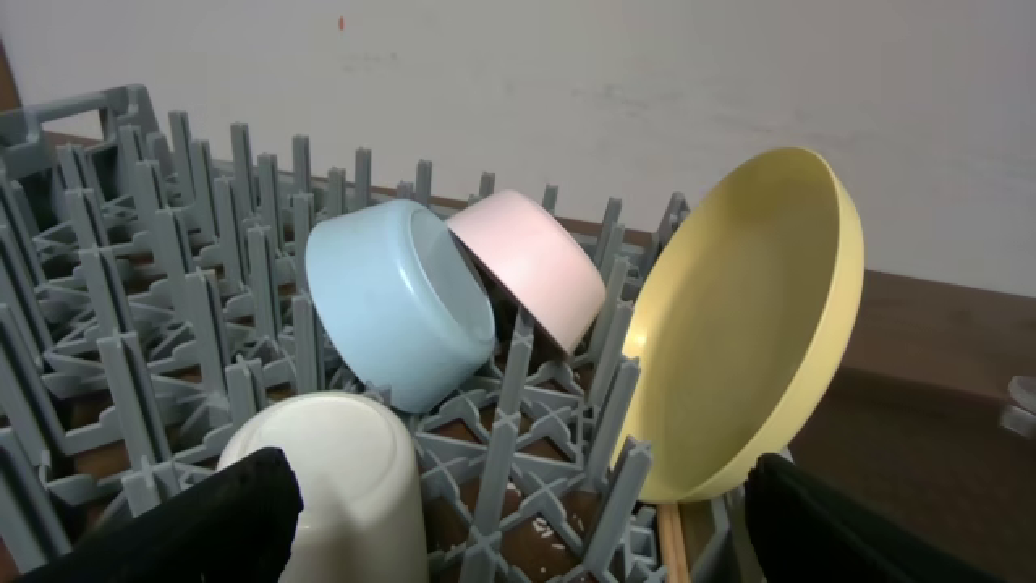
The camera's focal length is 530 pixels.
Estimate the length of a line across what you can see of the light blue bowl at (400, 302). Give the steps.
True size ~ 10.5 cm
Edge pixels: (347, 214), (451, 389)
Size in pixels = sqrt((451 - 347)**2 + (389 - 214)**2) = 204 px
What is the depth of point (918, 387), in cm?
42.2
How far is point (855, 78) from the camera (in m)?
0.53
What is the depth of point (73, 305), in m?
0.34
